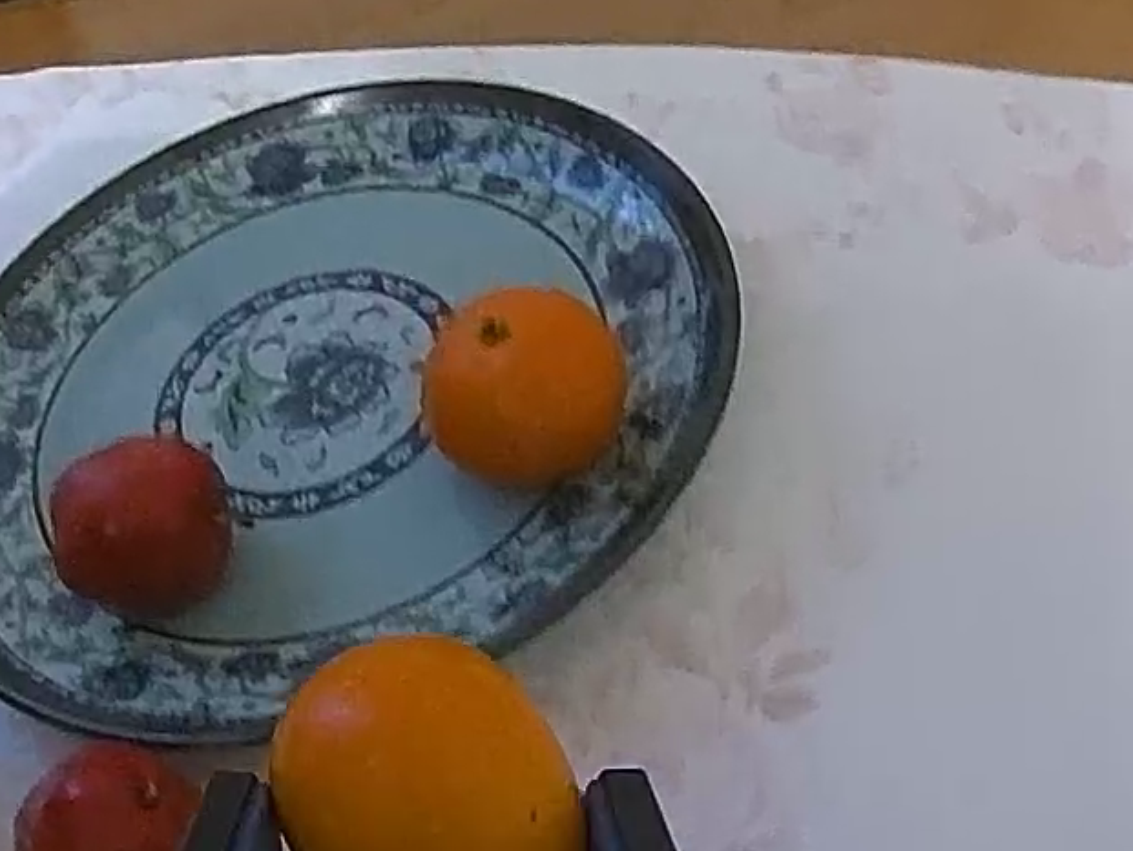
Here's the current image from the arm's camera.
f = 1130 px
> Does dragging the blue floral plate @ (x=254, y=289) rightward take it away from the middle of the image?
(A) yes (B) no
B
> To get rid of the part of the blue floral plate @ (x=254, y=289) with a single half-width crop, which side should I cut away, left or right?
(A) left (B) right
A
